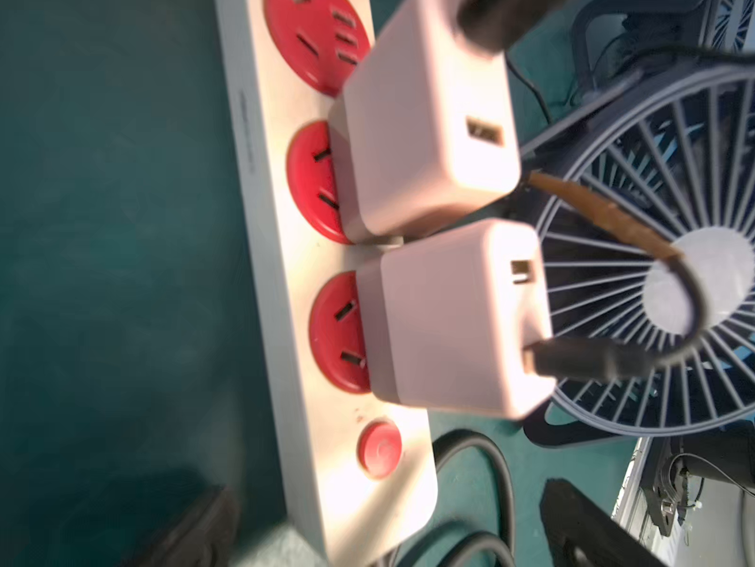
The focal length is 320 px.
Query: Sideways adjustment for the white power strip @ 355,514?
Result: left: 1.1 centimetres
